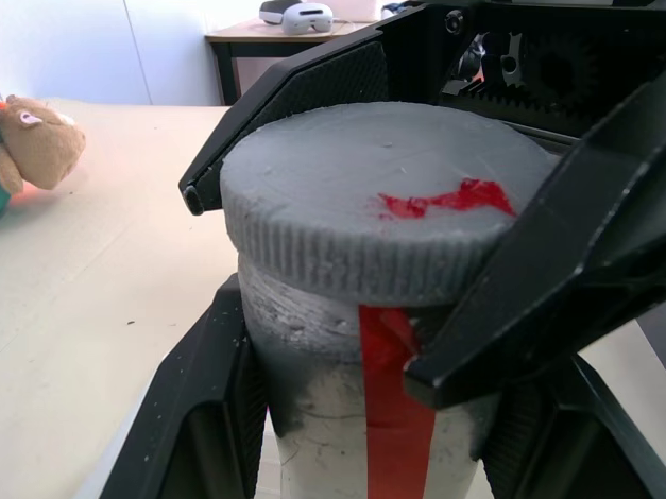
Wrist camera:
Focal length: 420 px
range to the jar @ 343,430 = 6 centimeters
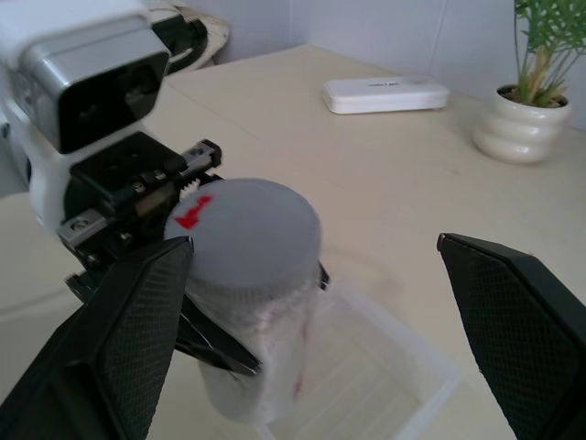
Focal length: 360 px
range to pixel 467,242 = 9 centimeters
